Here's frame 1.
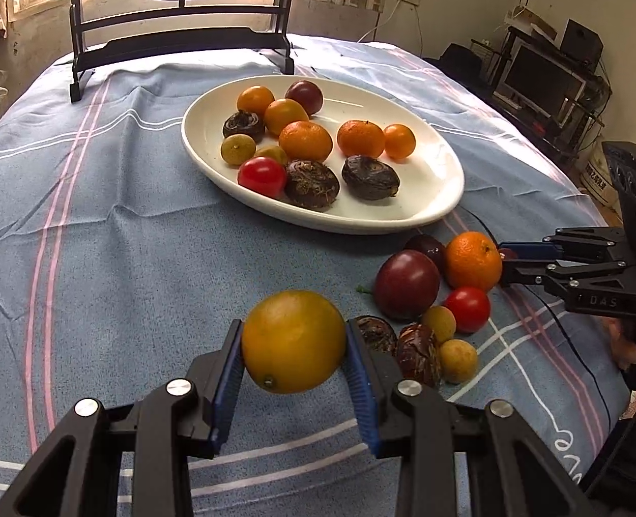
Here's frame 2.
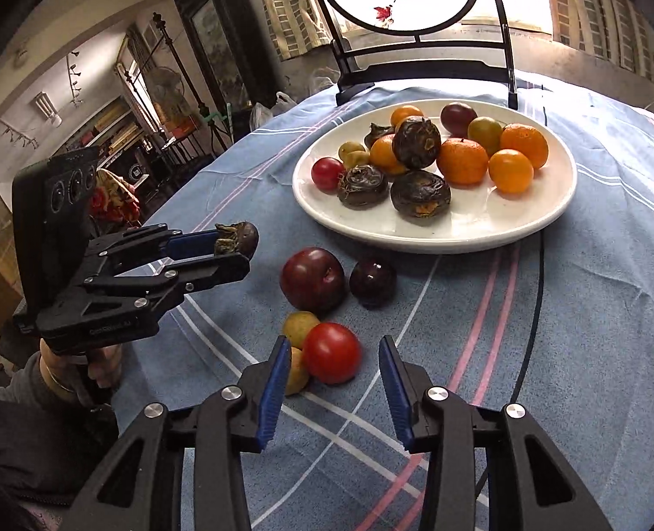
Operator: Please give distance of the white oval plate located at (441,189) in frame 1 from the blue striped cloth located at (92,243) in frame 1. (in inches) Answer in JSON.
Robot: {"value_in": 11.0}
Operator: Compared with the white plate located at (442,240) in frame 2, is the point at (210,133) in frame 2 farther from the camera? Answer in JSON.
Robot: {"value": true}
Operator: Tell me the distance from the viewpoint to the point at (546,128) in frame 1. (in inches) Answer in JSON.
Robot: {"value_in": 36.2}
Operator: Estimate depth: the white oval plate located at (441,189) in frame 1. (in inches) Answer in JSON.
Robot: {"value_in": 10.1}
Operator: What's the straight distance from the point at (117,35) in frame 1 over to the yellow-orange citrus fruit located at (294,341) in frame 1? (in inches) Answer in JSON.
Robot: {"value_in": 49.5}
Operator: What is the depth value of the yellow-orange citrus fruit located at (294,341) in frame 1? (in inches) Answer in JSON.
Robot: {"value_in": 3.9}
